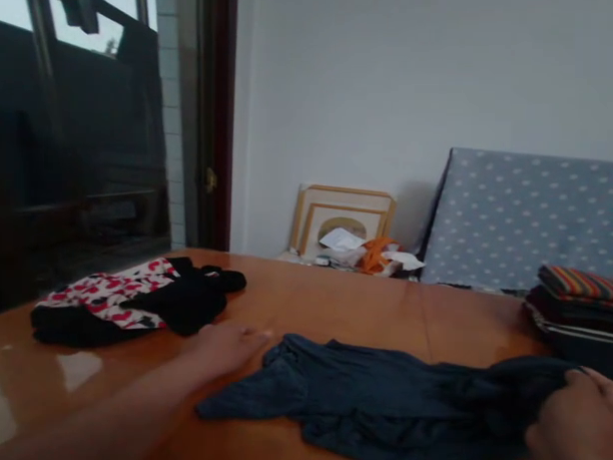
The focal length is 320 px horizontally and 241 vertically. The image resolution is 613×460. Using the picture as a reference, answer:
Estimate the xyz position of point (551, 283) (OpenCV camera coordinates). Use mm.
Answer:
(489, 143, 604)

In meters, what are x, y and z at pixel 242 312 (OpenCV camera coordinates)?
(-0.128, 0.222, 0.623)

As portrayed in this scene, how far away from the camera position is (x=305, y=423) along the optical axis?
0.344m

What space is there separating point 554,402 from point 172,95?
1671 millimetres

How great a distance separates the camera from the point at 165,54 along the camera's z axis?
136.5 centimetres

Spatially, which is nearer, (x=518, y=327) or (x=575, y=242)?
(x=518, y=327)

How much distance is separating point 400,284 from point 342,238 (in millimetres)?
738

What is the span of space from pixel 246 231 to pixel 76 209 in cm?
80.9

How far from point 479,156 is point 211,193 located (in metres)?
1.104

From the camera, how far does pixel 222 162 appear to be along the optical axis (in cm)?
143.4

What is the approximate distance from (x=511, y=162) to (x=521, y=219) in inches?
11.79

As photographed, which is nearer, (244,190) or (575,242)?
(575,242)

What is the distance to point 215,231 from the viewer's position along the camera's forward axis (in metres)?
1.551

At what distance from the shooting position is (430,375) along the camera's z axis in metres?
0.419

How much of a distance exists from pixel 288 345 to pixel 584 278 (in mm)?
580

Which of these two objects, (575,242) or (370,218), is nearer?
(575,242)

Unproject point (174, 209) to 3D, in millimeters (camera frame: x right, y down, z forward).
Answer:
(-642, -127, 1617)

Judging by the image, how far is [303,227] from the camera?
169.3 cm

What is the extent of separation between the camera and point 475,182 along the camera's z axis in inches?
49.83

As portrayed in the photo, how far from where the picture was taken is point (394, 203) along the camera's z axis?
5.043 ft

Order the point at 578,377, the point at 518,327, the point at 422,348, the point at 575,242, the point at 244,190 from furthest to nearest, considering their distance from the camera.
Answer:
the point at 244,190 → the point at 575,242 → the point at 518,327 → the point at 422,348 → the point at 578,377

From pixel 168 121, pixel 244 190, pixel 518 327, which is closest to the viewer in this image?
pixel 518 327

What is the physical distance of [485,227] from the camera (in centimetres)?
130.3
